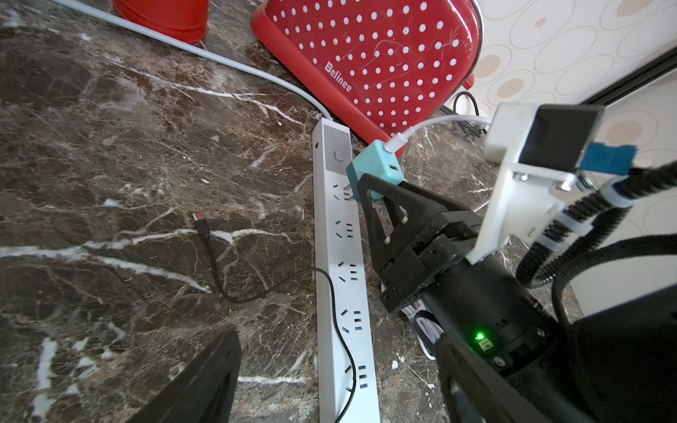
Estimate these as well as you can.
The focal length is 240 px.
What is the forward (approach-axis) distance from the jaw tips to the long white power strip @ 343,277?
approximately 116 mm
